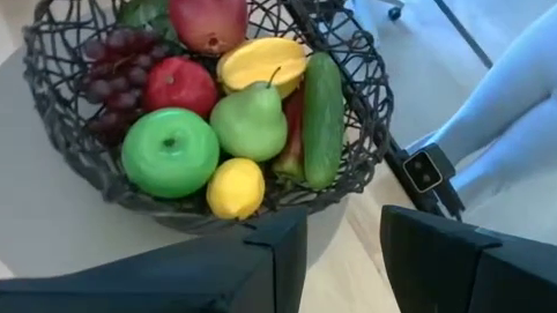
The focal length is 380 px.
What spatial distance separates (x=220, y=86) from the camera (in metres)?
0.395

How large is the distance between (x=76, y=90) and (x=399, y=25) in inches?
74.23

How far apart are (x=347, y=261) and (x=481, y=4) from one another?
238.3 cm

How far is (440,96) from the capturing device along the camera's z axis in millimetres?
1760

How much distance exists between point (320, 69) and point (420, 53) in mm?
1657

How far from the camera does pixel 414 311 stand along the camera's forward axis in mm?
84

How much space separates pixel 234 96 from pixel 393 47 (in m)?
1.662

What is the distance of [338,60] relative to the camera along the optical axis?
442mm

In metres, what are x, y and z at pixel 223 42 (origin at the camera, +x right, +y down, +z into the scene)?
(-0.053, -0.113, 0.375)

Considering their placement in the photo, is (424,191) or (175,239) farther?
(424,191)

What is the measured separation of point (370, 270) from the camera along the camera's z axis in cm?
39.4

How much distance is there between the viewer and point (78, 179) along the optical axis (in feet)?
1.178

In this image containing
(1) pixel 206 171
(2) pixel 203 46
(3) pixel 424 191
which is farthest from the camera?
(3) pixel 424 191

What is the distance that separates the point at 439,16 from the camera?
2046 millimetres

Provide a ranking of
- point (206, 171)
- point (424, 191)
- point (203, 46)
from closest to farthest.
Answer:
point (206, 171), point (203, 46), point (424, 191)

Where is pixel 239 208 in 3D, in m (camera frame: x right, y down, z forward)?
(-0.032, 0.045, 0.327)

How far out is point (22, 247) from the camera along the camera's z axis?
32.4cm

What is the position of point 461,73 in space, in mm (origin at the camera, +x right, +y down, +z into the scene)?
(958, -435, 1873)

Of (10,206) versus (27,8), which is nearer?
(10,206)

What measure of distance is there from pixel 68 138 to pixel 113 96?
0.208 ft

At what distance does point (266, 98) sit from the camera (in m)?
0.343

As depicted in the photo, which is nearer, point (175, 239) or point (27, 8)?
point (175, 239)

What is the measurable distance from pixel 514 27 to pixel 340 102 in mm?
2340
